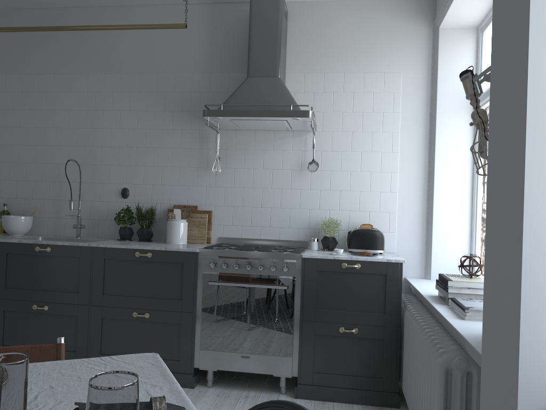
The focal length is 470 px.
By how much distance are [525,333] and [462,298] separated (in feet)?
4.58

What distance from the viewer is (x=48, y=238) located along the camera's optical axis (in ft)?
13.8

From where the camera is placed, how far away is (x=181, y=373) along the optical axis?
11.6ft

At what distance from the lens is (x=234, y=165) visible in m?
4.14

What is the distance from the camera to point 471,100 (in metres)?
1.71

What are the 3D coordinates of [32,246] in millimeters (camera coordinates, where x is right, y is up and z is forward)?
(-1896, -330, 3732)

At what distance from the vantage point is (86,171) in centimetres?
434

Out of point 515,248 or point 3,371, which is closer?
point 3,371

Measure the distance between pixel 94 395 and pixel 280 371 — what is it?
285 cm

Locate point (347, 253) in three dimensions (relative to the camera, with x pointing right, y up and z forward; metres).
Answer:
(0.58, -0.38, 3.65)

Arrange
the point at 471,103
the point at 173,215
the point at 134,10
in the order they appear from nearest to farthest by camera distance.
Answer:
the point at 471,103 < the point at 173,215 < the point at 134,10

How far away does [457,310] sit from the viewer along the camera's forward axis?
2512mm

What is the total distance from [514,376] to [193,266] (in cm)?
255

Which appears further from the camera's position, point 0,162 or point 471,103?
point 0,162

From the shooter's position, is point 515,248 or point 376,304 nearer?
point 515,248

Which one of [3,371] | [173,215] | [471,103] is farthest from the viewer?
[173,215]

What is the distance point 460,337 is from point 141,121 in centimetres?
322

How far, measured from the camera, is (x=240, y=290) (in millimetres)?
3486

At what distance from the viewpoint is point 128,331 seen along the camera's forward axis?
3612 mm

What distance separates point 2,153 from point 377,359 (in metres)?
3.82

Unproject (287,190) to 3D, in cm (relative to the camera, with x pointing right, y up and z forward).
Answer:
(12, 12, 407)

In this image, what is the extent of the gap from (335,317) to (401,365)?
0.60 m

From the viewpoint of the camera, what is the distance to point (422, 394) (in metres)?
2.51
